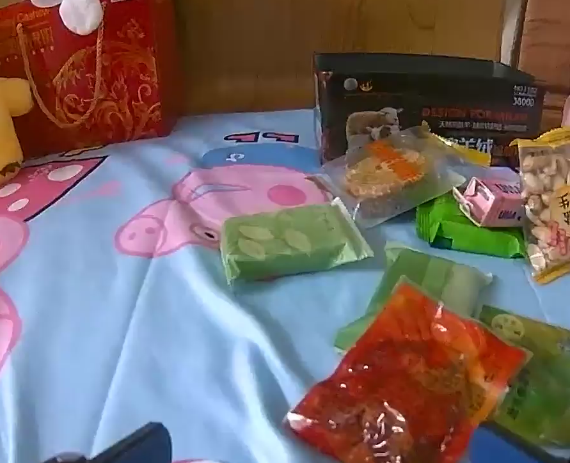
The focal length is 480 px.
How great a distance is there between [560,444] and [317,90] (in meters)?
0.32

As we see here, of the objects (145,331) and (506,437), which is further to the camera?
(145,331)

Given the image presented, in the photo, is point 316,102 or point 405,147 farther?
point 316,102

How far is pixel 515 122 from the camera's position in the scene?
37.5 cm

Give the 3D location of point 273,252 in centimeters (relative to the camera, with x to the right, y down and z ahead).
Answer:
(-0.6, 1.1, 25.7)

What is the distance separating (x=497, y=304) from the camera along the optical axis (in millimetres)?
239

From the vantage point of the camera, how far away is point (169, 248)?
299mm

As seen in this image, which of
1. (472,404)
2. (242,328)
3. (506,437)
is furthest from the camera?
(242,328)

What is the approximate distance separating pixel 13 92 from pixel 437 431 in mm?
508

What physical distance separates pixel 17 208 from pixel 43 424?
0.26 m

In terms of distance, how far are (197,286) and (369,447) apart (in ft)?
0.45

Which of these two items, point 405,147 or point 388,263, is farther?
point 405,147

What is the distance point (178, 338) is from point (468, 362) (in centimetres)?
14.1

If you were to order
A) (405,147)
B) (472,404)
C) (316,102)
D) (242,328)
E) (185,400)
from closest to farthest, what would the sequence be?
(472,404) < (185,400) < (242,328) < (405,147) < (316,102)

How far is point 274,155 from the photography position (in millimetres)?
428

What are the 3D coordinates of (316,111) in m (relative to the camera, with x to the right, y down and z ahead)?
(0.026, -0.105, 0.406)

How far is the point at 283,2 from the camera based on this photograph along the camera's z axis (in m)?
0.54

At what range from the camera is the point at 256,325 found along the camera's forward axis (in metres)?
0.23

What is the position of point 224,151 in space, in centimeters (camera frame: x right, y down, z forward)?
(-5.7, -7.6, 44.4)

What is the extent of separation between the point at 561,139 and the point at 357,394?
200 mm

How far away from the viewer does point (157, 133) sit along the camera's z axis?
517 mm

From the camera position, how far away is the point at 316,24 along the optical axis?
54.9 centimetres

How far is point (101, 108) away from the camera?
49.3 centimetres
